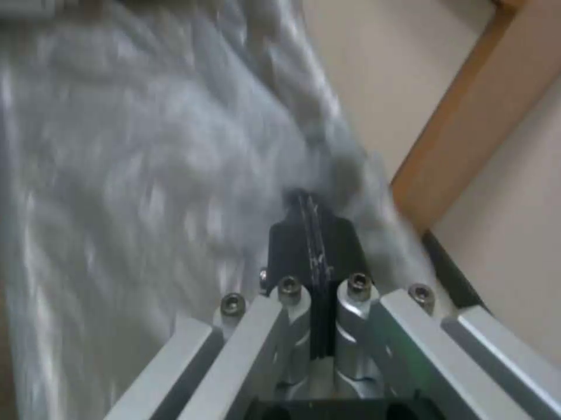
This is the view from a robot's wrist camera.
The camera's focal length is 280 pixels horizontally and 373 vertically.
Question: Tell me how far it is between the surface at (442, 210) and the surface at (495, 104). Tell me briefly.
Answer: About 28.0 cm apart.

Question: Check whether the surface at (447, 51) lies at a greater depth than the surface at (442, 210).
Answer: No.

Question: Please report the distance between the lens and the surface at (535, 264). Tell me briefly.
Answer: 49.7 cm, roughly.

